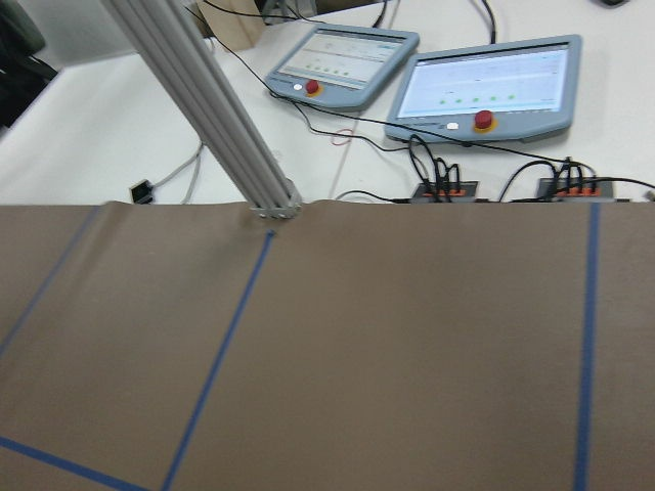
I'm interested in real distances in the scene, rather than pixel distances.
Work out how far pixel (644, 452) is from pixel (530, 53).

66.4 centimeters

Work out how far pixel (627, 82) is from pixel (321, 291).

58.0 centimeters

Work out how far pixel (273, 86) is from pixel (639, 143).

70.5 centimeters

Report the depth value at pixel (179, 258).

70.4 centimeters

Which is the far one, pixel (639, 143) or pixel (273, 86)?

pixel (273, 86)

How far away from the viewer does pixel (321, 291) sit?

58.3 centimeters

Does the camera see pixel (530, 53) from a shorter distance than pixel (644, 452)?

no

How far is pixel (627, 82) from where the picture was taken?

72.5 centimeters

